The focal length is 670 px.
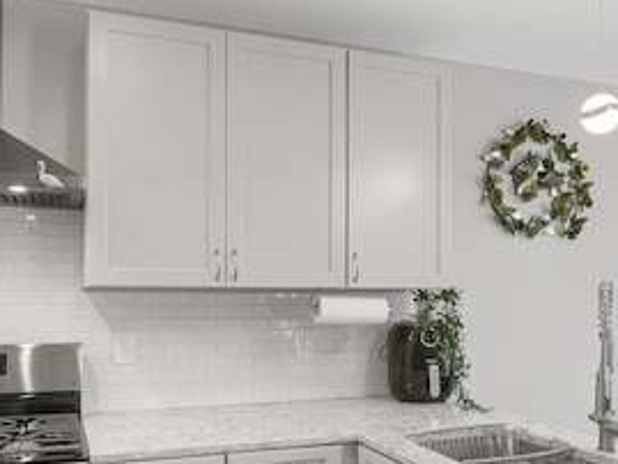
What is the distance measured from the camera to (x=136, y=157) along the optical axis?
245 cm

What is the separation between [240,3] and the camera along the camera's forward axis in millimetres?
2706

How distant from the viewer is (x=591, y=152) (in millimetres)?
3627

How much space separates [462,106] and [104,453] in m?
2.33

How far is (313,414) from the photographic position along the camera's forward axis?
264 centimetres

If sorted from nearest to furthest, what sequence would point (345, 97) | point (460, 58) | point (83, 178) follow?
point (83, 178)
point (345, 97)
point (460, 58)

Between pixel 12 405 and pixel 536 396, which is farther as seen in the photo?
pixel 536 396

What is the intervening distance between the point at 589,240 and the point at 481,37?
1.26 metres

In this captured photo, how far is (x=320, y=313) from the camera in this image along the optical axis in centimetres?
275

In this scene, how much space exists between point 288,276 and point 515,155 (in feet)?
4.95

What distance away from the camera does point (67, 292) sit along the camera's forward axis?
8.57ft

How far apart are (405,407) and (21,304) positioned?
5.23 ft

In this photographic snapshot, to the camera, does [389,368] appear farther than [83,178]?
Yes

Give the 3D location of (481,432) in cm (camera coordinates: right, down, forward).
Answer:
(61, 72, 233)

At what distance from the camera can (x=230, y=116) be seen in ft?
8.49

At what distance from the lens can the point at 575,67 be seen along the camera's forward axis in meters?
3.45

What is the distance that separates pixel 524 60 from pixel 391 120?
3.12ft

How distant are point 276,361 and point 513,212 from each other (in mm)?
1418

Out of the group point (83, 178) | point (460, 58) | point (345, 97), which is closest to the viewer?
point (83, 178)

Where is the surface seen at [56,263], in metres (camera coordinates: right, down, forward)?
(-0.98, 0.13, 2.61)

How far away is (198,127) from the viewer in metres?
2.54

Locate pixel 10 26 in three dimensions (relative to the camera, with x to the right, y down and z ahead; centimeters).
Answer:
(-113, -76, 264)

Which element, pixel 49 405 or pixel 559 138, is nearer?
pixel 49 405
